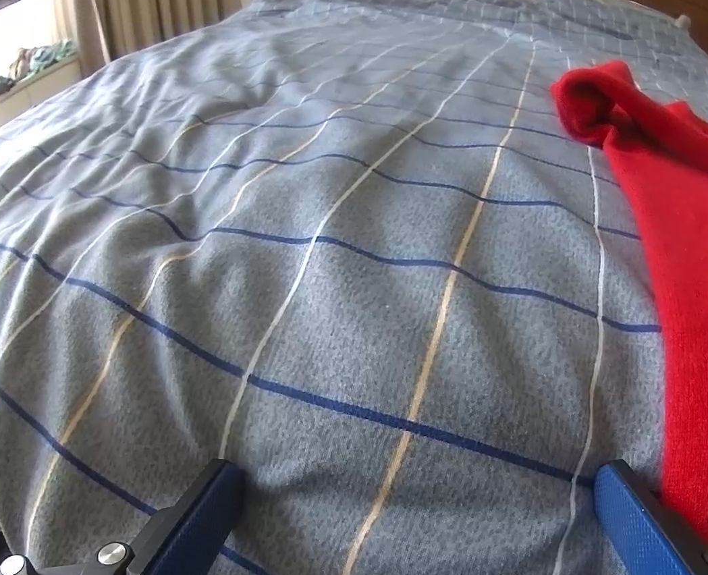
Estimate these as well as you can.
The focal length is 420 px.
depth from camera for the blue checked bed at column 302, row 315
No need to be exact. roughly 122 mm
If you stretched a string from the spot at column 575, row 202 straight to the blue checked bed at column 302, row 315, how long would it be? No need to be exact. roughly 123 mm
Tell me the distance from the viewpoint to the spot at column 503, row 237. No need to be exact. roughly 140 mm
